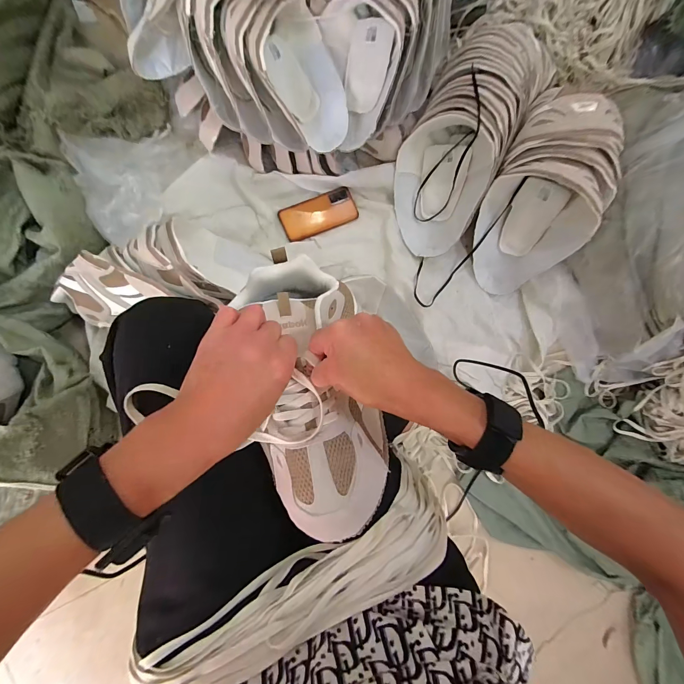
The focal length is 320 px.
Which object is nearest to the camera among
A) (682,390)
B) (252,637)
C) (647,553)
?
(647,553)

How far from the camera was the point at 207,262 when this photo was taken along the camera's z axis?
2.102ft

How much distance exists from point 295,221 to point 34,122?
479 mm

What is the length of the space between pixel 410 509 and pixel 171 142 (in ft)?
2.676

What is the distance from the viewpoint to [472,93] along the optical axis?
56.4 centimetres

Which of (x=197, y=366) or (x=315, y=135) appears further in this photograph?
(x=315, y=135)

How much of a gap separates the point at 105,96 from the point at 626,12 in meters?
1.037

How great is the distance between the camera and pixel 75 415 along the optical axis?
19.53 inches

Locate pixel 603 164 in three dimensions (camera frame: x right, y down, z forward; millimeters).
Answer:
(464, -315, 573)

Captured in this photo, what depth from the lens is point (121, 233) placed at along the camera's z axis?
617 mm

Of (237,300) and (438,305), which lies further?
(438,305)

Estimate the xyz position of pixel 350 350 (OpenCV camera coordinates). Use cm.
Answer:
(0.7, 0.6, 24.5)

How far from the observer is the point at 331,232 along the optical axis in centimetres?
70.8

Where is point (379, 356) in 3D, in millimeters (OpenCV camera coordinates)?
(28, 11, 242)

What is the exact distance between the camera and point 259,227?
681 mm

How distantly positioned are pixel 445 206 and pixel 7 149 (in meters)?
0.811

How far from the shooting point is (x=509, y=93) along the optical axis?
0.573 meters

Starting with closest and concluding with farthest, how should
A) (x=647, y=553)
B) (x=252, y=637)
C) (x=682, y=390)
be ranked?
(x=647, y=553) < (x=252, y=637) < (x=682, y=390)

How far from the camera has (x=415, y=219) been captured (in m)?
0.705

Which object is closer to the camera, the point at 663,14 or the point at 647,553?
the point at 647,553

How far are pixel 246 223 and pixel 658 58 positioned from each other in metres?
1.014

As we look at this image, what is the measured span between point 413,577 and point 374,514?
0.065 meters

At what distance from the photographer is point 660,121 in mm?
567
